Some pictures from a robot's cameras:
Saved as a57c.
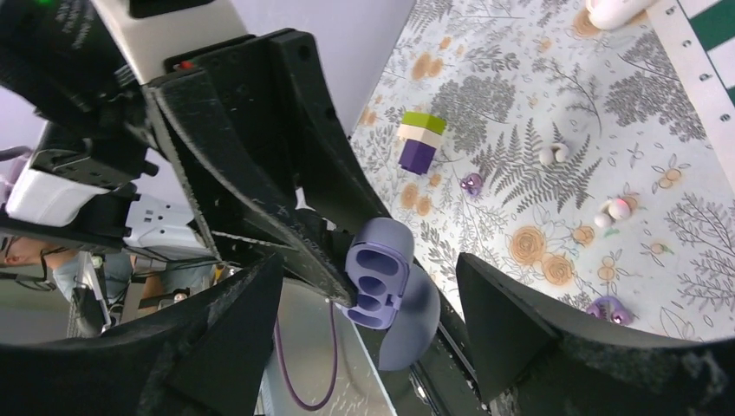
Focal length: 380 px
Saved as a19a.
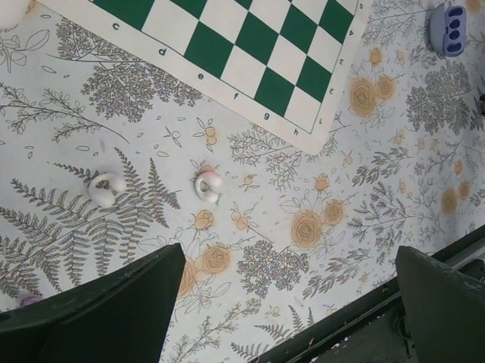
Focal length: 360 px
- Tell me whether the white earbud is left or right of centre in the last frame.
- left
